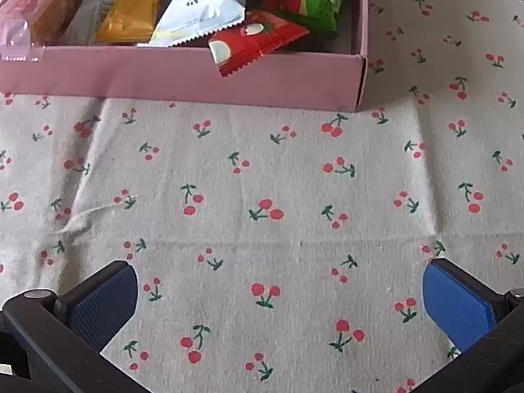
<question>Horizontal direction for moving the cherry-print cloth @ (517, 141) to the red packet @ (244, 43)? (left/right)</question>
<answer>left</answer>
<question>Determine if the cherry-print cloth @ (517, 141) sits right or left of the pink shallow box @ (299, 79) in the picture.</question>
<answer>right</answer>
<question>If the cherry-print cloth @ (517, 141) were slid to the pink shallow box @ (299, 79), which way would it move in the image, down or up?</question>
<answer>up</answer>
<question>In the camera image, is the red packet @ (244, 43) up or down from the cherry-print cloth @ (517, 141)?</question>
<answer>up</answer>
